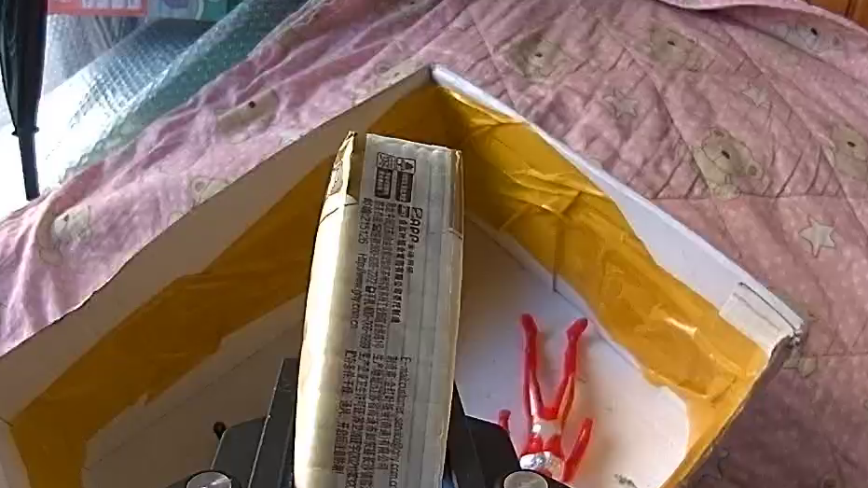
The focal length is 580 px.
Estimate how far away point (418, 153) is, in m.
0.10
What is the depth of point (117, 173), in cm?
48.1
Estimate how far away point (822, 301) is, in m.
0.27
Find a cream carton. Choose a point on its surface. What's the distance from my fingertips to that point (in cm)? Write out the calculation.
Where the fingertips would meet: pixel (362, 385), depth ≈ 12.9 cm
Cream carton: pixel (382, 344), depth ≈ 8.9 cm
Forward = object depth − fingertip depth = 8.9 − 12.9 = -4.0 cm
Right of the fingertips ≈ 0.3 cm
Down from the fingertips ≈ -1.8 cm
Total distance = √(forward² + right² + down²) = √((-4.0)² + 0.3² + (-1.8)²) = 4.4 cm
